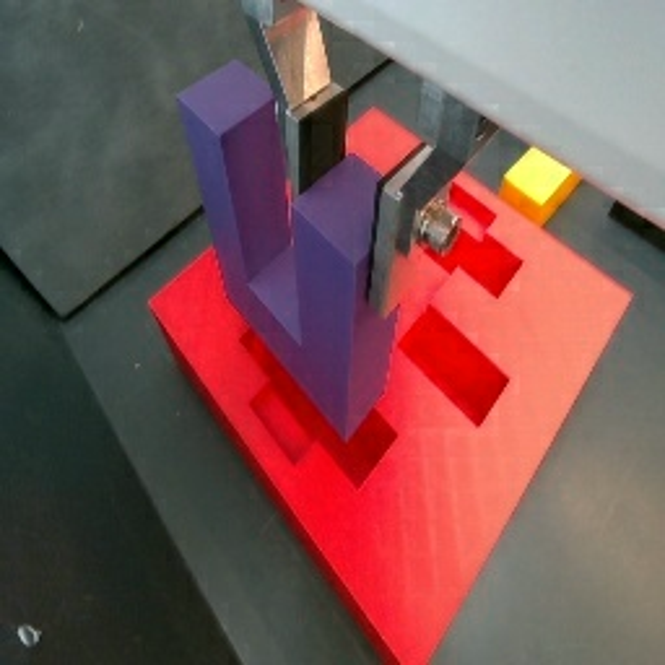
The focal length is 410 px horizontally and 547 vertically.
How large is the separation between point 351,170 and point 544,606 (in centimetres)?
22.2

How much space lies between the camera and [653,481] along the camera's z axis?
0.265 m

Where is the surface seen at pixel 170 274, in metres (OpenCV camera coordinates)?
(-0.135, -0.040, 0.355)

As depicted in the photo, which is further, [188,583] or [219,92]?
[188,583]

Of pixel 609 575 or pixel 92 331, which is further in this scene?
pixel 92 331

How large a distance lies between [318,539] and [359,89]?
1.289 feet

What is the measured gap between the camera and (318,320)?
0.164 meters

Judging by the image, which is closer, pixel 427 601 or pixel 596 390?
pixel 427 601

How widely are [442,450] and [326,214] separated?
135mm

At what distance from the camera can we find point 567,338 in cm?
25.2

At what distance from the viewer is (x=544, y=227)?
365 mm

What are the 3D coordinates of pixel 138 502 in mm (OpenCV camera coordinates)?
(-118, 80, 257)

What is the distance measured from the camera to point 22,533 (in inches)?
6.44

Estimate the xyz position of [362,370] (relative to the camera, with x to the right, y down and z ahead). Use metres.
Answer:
(0.016, 0.011, 0.173)

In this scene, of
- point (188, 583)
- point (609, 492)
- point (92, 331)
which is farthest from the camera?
point (92, 331)

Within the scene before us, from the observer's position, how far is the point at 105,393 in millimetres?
307

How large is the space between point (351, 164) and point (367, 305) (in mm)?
39

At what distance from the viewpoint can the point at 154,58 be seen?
353mm

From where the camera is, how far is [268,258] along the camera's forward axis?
21.0 cm

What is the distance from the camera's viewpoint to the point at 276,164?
7.23 inches

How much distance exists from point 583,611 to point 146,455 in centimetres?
28.5

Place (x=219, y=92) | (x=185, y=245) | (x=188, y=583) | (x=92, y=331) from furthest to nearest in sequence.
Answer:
(x=185, y=245), (x=92, y=331), (x=188, y=583), (x=219, y=92)

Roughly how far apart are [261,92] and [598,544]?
0.900ft
